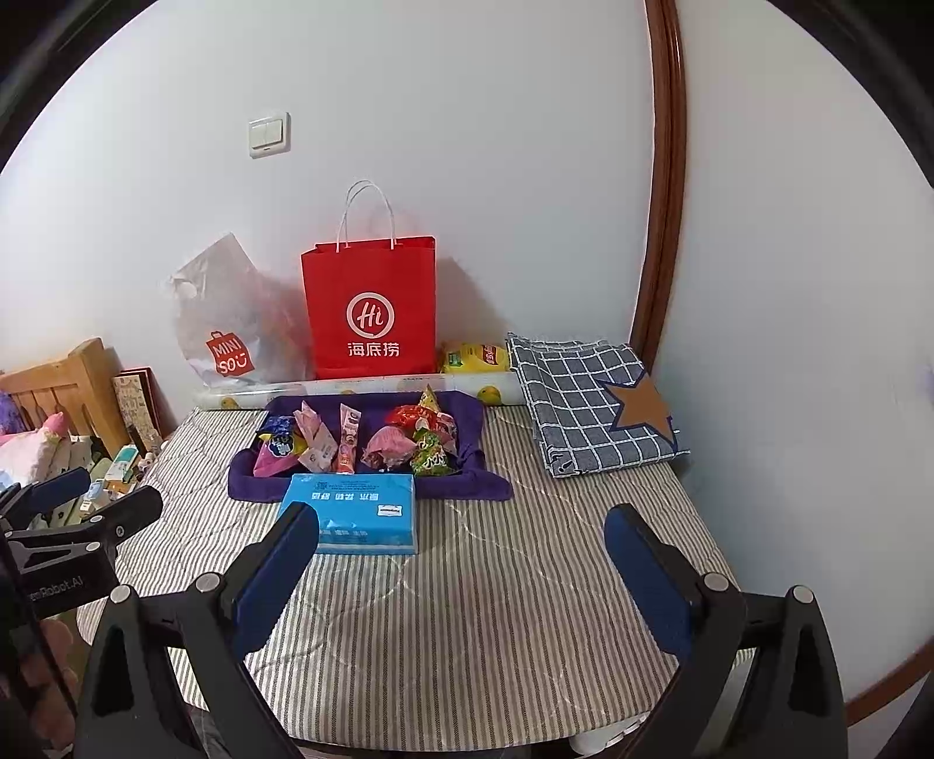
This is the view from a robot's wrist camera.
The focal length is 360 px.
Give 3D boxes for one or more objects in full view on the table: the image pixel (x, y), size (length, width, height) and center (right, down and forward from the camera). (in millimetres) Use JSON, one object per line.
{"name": "blue box", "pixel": [375, 514], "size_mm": [164, 76, 62], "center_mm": [-140, 161, 378]}

